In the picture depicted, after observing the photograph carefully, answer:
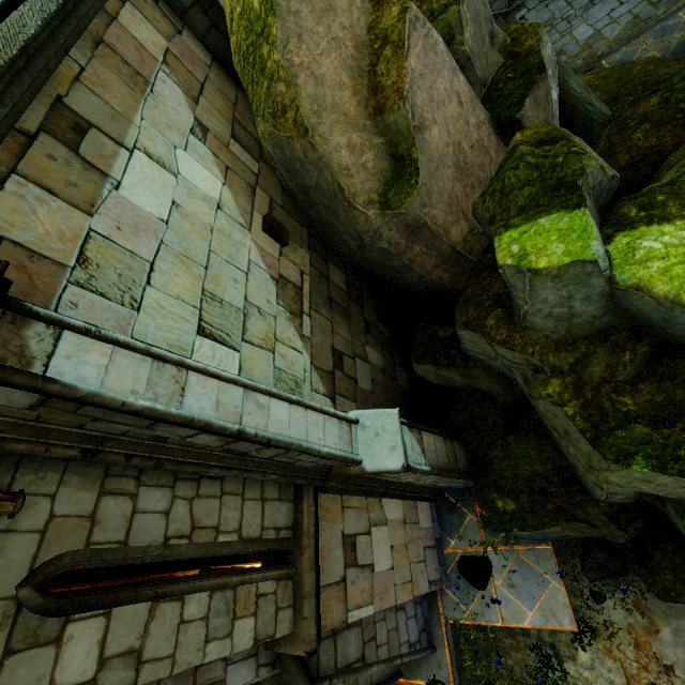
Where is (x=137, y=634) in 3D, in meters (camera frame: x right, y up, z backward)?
(-1.55, -2.21, -2.60)

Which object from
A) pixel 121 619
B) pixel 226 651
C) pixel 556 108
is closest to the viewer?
pixel 121 619

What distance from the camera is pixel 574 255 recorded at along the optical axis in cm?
342

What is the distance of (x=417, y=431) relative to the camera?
525cm

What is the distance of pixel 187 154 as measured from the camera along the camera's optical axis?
479cm

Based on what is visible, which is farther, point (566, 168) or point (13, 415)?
point (566, 168)

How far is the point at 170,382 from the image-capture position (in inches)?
104

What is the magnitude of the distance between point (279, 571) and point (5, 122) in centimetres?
496

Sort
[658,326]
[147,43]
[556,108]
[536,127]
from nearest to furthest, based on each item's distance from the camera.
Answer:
1. [658,326]
2. [536,127]
3. [147,43]
4. [556,108]

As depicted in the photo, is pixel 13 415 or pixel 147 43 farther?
pixel 147 43

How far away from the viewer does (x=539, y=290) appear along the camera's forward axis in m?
3.72

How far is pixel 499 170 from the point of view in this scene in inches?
162

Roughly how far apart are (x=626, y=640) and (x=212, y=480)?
671 centimetres

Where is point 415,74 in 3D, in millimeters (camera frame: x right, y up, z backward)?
(937, 3425, -4375)

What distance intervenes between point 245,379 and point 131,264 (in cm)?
173

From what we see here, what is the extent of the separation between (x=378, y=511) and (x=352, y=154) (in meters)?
5.42

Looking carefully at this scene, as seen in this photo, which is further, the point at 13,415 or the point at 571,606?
the point at 571,606

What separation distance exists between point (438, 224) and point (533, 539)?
554 cm

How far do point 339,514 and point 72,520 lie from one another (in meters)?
3.23

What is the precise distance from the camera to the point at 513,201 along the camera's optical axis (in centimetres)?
394

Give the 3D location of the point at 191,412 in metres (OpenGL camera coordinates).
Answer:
(-1.19, -0.55, -2.70)

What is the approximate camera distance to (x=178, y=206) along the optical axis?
14.2 ft

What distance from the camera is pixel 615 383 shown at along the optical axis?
4.00 meters
